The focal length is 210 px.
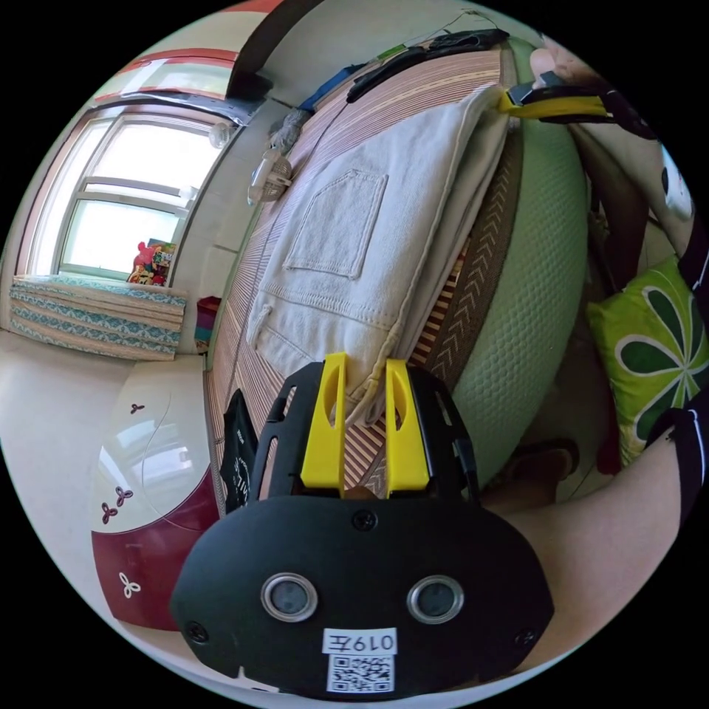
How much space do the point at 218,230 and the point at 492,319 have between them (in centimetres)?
233.8

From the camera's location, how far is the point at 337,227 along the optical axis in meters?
0.275

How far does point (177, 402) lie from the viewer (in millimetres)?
1193

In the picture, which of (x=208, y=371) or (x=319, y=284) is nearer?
(x=319, y=284)

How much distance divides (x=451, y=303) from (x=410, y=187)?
0.140 meters

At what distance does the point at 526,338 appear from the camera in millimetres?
175

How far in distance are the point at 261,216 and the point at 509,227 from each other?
5.332 feet

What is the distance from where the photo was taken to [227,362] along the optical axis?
42.41 inches

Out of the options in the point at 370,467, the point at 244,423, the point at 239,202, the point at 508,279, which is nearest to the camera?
the point at 508,279

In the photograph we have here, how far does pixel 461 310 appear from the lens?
0.207 meters

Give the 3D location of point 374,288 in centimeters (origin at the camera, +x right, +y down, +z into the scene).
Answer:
(1.6, -7.4, 20.6)

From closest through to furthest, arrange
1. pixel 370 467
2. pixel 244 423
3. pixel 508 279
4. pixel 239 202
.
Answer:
1. pixel 508 279
2. pixel 370 467
3. pixel 244 423
4. pixel 239 202

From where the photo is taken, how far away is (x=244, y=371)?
0.745m

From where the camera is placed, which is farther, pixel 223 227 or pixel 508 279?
pixel 223 227

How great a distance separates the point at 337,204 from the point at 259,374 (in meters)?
0.502

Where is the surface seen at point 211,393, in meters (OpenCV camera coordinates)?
(-1.162, 0.258, 1.399)

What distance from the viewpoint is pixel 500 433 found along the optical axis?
7.61 inches

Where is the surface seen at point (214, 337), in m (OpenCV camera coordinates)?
(-1.347, -0.218, 1.675)

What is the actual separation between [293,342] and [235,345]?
845 mm

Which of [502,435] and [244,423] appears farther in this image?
[244,423]

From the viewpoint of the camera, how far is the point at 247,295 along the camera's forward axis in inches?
36.40

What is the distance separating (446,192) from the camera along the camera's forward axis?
156 millimetres

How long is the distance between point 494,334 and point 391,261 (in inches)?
5.05
